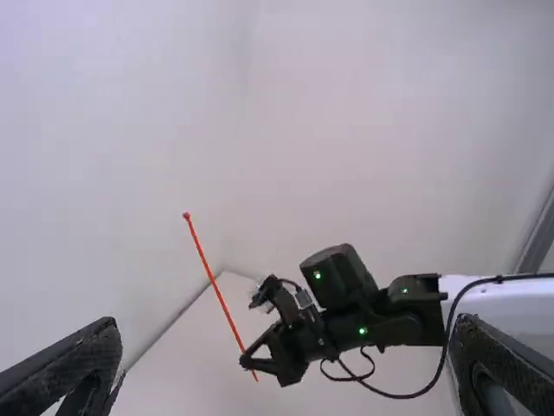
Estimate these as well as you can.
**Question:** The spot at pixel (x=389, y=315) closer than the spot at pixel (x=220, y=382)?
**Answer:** yes

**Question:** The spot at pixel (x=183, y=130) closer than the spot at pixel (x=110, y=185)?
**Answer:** no

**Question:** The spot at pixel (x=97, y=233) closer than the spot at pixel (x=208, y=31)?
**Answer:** yes

